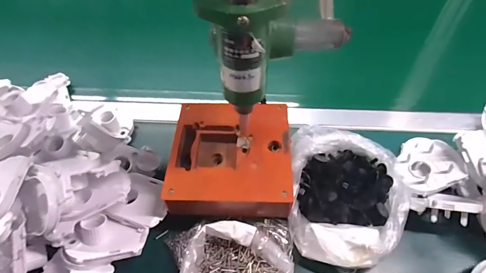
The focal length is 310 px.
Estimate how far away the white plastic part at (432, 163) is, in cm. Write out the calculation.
Edges: (395, 166), (465, 166)
Physical size ≈ 9.6 cm
Size in the image = 465 - 395 = 70 px
Depth = focal length * physical size / size in the image = 310 * 9.6 / 70 = 42.5 cm
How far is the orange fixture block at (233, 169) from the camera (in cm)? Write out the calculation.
Edges: (164, 175), (292, 175)
Physical size ≈ 16.8 cm
Size in the image = 292 - 164 = 128 px
Depth = focal length * physical size / size in the image = 310 * 16.8 / 128 = 40.7 cm
